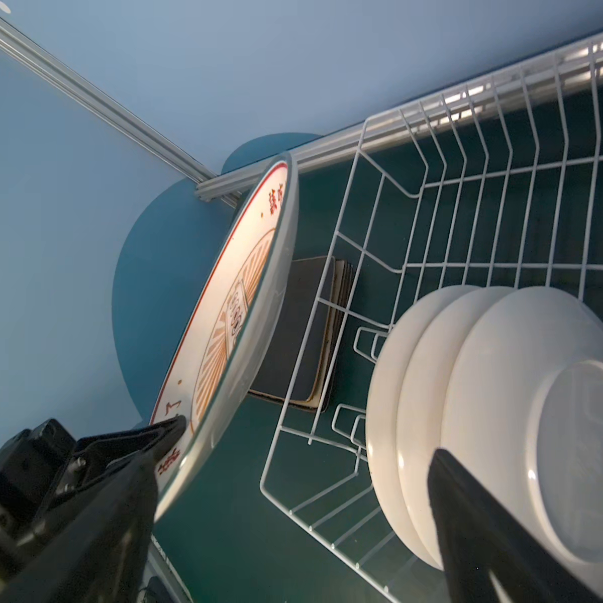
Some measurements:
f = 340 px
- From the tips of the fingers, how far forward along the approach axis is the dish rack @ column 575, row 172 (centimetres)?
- about 29.9 cm
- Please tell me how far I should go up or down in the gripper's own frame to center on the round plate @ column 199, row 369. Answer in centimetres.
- down 8.5 cm
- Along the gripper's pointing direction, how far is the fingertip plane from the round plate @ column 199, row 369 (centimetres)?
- about 14.3 cm
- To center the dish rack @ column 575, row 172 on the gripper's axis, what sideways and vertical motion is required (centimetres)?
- right 29.9 cm, up 2.6 cm
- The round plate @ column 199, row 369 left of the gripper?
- yes
